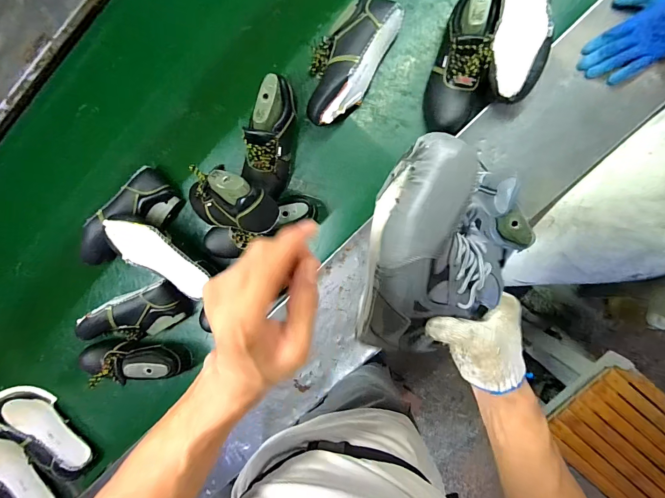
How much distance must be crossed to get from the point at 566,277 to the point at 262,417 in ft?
2.54

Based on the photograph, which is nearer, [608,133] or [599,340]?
[608,133]

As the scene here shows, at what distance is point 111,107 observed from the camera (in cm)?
83.4

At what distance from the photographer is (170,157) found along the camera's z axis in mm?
826

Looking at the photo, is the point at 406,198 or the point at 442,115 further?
the point at 442,115

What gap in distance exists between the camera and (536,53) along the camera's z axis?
644 millimetres

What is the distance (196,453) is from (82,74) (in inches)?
35.71

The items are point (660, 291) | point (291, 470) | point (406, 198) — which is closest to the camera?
point (406, 198)

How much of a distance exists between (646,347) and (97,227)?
1.80m

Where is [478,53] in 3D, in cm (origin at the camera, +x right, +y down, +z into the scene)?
(25.9, -35.0, 66.3)

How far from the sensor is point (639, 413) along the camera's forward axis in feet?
2.86

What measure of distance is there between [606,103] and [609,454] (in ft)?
2.67

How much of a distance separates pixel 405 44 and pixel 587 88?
36.0cm

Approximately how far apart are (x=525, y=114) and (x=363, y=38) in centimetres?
35.0

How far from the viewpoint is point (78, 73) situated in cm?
80.1

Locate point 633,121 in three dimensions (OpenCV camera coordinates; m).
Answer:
(0.570, -0.241, 0.718)

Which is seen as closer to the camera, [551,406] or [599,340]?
[551,406]

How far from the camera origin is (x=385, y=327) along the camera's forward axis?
37.6 cm

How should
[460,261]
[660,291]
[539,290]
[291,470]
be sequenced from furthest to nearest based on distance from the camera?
[539,290], [660,291], [291,470], [460,261]

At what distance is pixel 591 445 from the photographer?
2.931ft

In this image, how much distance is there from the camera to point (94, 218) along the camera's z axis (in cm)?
74.9

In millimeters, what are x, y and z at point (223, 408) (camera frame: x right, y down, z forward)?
(-94, 137, 291)

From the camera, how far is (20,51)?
2.582 ft
